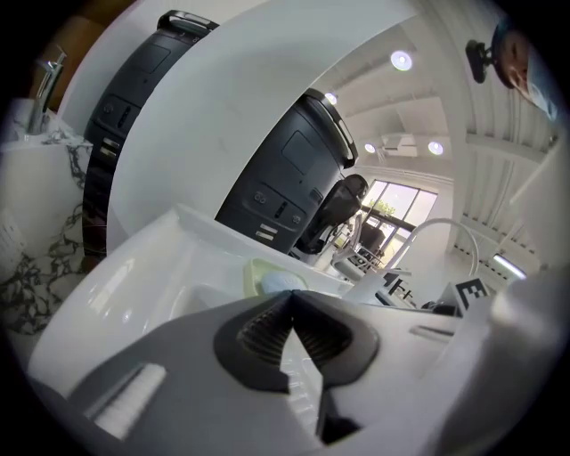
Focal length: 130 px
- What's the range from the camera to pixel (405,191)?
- 433.3 centimeters.
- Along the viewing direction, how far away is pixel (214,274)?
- 14.7 centimeters.
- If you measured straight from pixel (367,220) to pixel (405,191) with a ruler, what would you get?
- 207.0 centimeters.
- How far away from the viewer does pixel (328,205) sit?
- 107.8 centimeters.
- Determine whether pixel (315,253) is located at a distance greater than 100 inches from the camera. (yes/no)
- No.
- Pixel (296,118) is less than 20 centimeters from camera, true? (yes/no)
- No.
